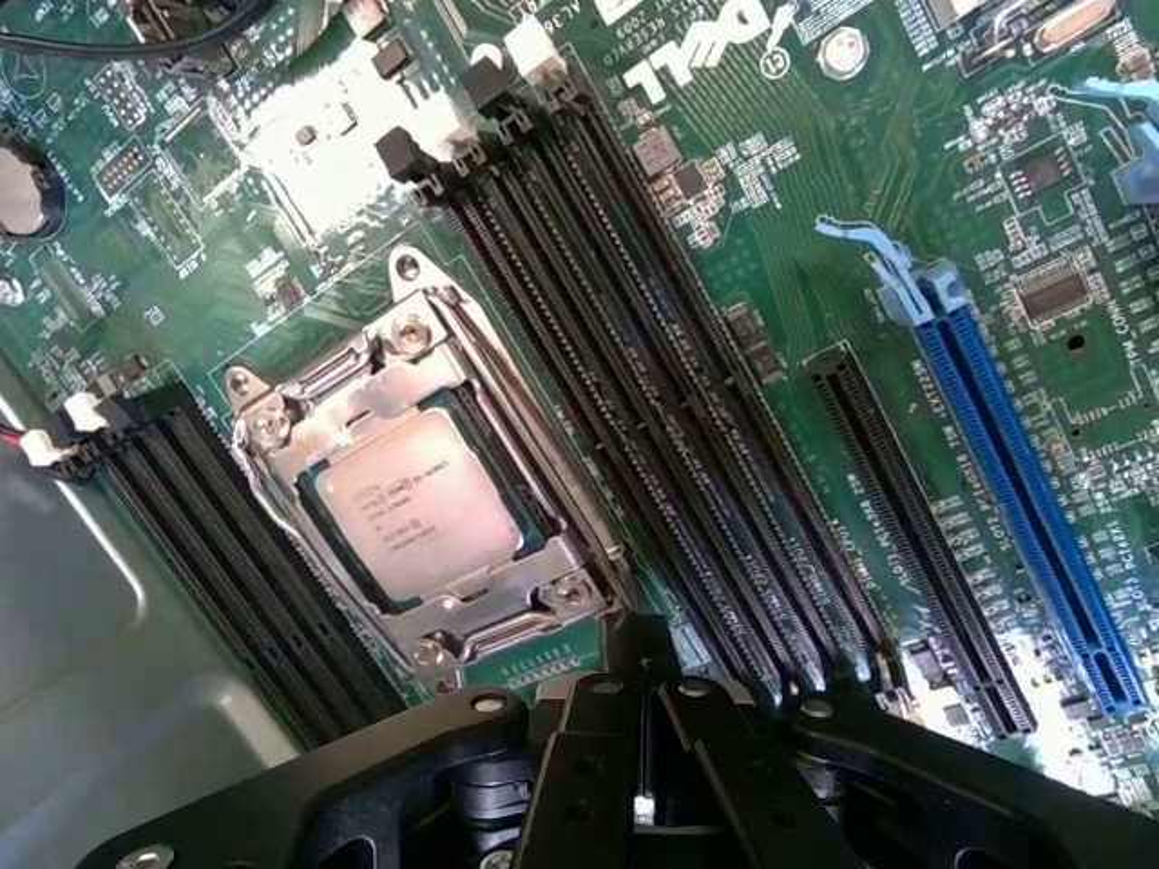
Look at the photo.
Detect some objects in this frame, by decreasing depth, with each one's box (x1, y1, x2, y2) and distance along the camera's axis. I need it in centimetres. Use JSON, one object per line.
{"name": "silver CPU processor", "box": [225, 246, 632, 690], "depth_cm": 16.4}
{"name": "green motherboard", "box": [0, 0, 1159, 815], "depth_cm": 16.1}

